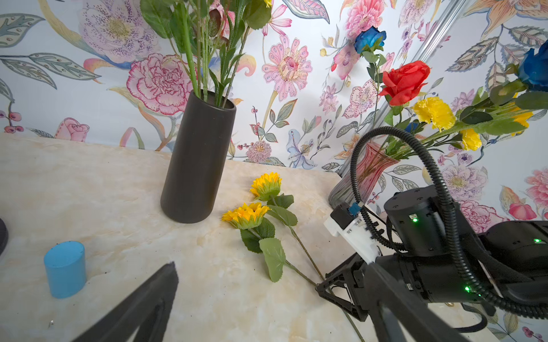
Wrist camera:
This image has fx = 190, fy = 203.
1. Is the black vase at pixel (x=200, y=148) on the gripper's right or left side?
left
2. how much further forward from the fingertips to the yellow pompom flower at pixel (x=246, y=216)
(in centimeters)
21.4 cm
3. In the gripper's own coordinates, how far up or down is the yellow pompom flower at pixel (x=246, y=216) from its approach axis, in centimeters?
14.8 cm down
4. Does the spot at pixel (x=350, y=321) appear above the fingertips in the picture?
no
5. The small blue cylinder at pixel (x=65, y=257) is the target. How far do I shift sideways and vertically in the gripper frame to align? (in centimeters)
21.5 cm to the left and 8.2 cm down
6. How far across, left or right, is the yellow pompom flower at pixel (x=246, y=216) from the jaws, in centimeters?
4.6 cm to the left
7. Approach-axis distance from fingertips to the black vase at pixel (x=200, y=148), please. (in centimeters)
20.3 cm
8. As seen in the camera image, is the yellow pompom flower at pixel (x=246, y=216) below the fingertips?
no
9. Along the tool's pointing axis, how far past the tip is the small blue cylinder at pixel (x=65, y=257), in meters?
0.076 m
